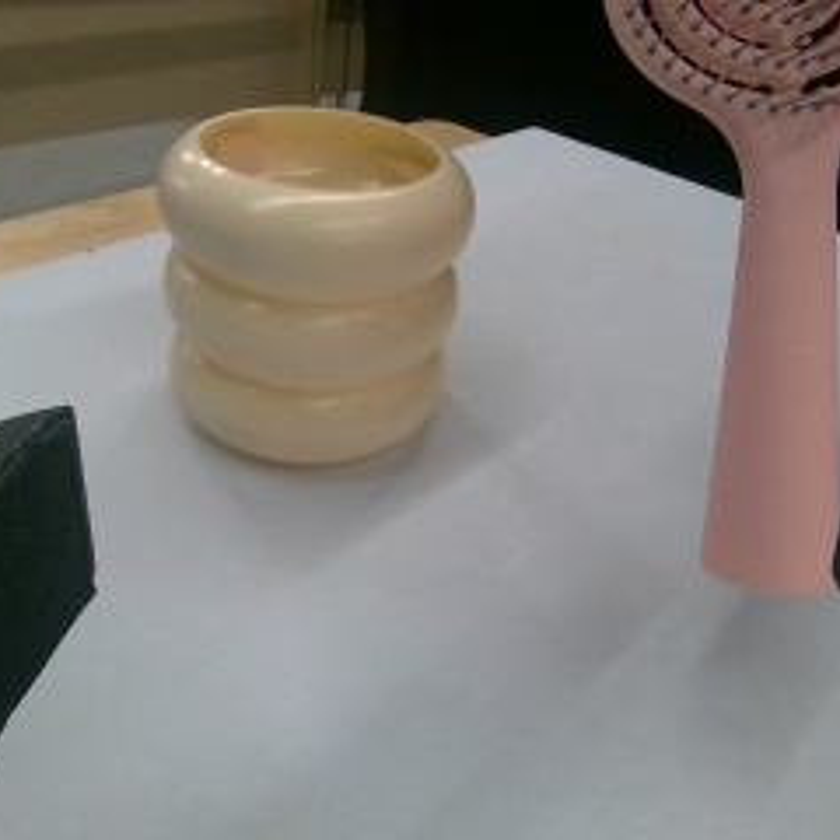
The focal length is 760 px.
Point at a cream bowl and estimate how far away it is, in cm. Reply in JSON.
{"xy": [316, 201], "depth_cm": 21.3}
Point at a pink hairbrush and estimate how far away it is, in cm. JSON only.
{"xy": [761, 92], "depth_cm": 16.9}
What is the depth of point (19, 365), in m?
0.301
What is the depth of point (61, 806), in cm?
17.4
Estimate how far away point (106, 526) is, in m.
0.241
